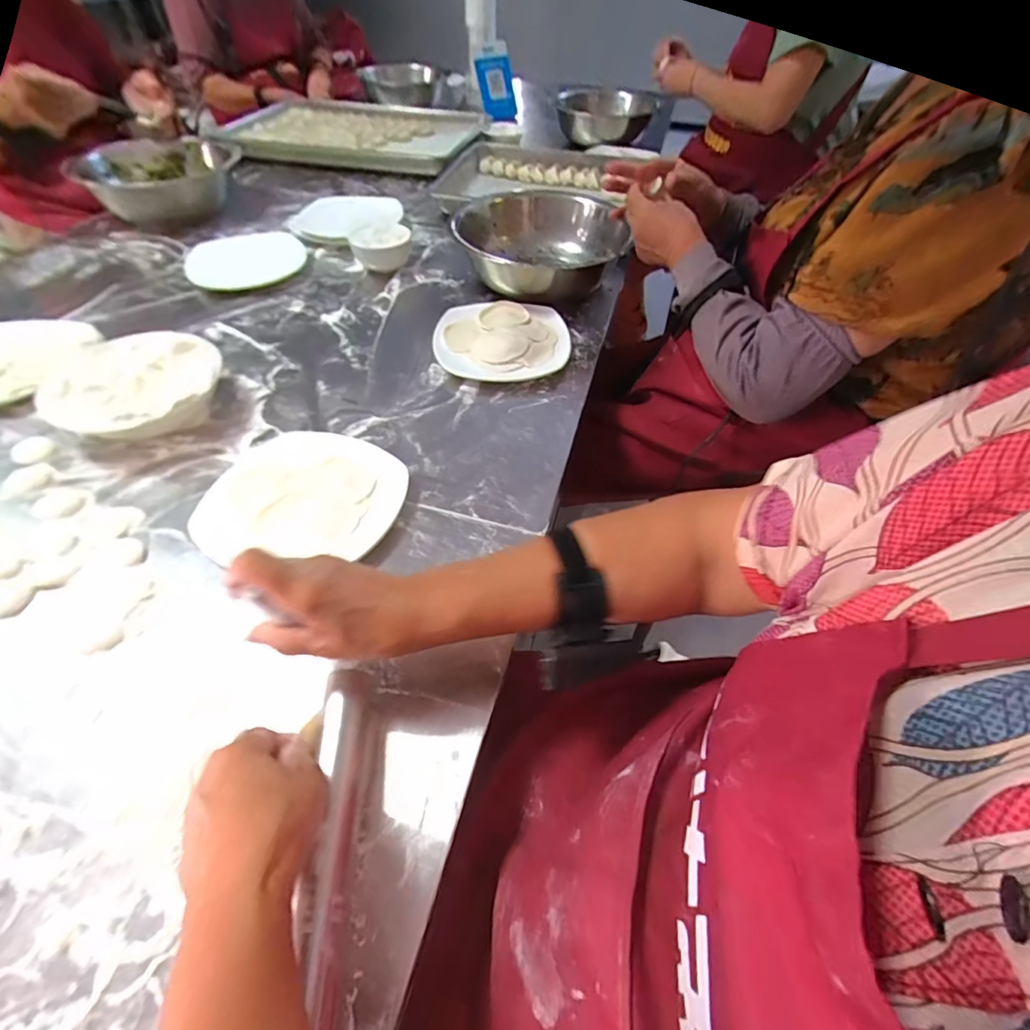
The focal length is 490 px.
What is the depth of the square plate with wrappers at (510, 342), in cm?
68.0
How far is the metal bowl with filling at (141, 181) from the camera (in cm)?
92.3
